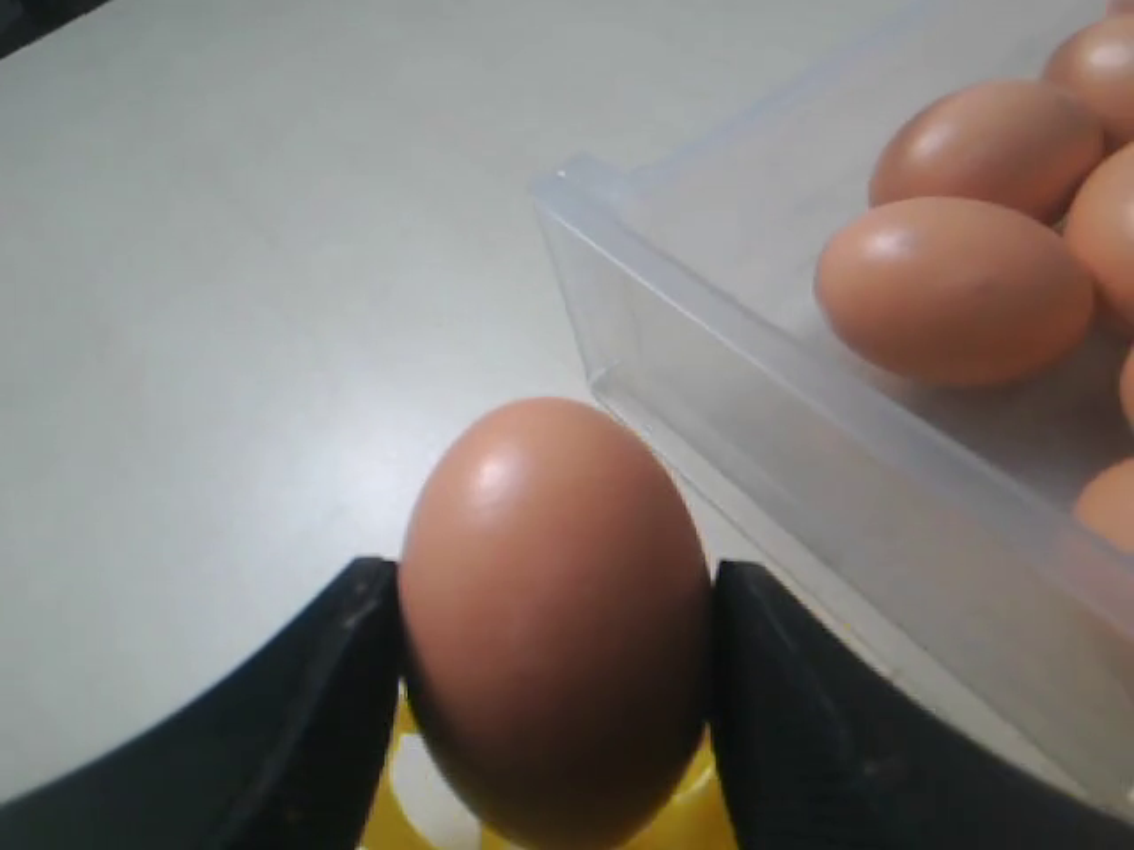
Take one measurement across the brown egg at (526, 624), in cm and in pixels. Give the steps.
True size ≈ 3.7 cm
Edge pixels: (406, 624), (709, 624)
Size in the image = 709 - 406 = 303 px
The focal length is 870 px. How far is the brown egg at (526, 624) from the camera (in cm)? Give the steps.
Distance from the camera = focal length · true size / size in the image = 870 · 3.7 / 303 = 10.6 cm
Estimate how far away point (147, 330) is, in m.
0.334
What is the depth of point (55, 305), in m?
0.363
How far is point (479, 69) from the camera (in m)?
0.396
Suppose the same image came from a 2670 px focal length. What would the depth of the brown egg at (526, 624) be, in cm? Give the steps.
Distance from the camera = focal length · true size / size in the image = 2670 · 3.7 / 303 = 32.6 cm
